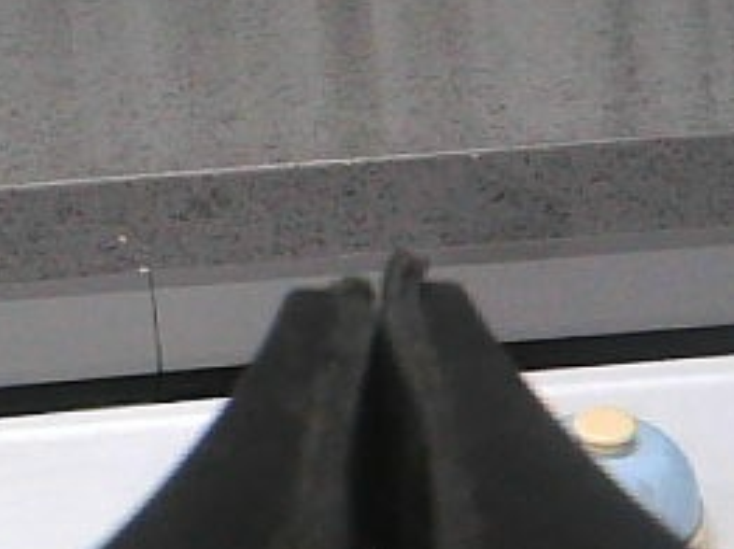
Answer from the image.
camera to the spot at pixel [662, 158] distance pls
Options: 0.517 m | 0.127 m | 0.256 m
0.517 m
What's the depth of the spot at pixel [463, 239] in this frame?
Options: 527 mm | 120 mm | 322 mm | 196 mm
527 mm
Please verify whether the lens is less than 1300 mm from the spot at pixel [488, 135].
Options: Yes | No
Yes
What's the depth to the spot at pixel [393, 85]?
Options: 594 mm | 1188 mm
594 mm
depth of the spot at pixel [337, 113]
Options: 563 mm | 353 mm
563 mm
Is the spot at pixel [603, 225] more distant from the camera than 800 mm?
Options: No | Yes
No
